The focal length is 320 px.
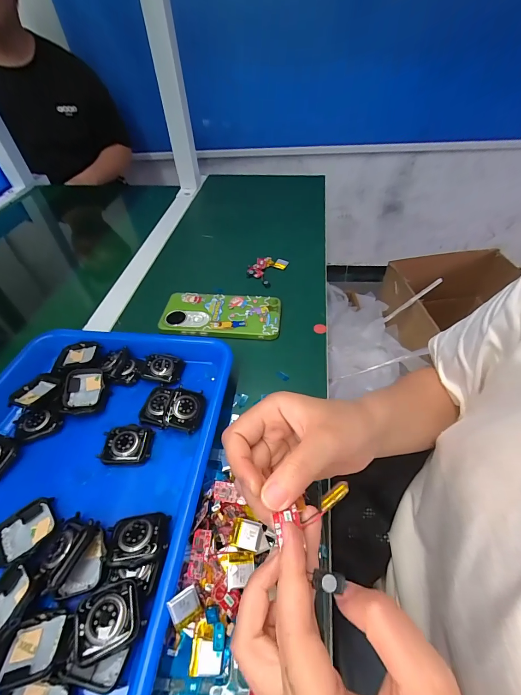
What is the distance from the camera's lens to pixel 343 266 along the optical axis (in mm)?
1290

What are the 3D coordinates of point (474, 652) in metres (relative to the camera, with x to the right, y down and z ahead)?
(0.135, 0.193, 0.200)

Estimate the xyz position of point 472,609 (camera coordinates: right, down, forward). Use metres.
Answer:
(0.141, 0.174, 0.211)

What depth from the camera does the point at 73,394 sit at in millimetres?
331

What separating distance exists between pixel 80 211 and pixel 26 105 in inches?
11.43

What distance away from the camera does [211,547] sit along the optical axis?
8.79 inches

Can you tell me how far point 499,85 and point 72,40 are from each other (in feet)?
4.005

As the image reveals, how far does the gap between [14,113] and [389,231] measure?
119.8cm

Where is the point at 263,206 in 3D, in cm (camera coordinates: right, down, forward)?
(0.6, -27.4, 61.8)

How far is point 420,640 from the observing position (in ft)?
0.464

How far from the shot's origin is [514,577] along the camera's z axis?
18.5 cm

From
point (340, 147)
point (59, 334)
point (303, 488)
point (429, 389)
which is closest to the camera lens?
point (303, 488)

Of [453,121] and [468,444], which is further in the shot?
[453,121]

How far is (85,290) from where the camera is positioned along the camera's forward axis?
98.9 centimetres

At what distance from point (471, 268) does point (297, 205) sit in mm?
578

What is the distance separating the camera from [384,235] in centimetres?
116.9

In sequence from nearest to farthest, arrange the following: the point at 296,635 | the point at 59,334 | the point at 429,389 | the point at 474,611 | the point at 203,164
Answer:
the point at 296,635
the point at 474,611
the point at 429,389
the point at 59,334
the point at 203,164

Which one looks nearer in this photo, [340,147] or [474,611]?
[474,611]

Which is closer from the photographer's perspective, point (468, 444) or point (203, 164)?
point (468, 444)

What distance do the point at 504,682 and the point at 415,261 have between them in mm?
837

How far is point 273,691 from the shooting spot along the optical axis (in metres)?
0.147

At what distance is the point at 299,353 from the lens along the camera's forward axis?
407 mm

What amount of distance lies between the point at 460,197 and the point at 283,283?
96.2cm
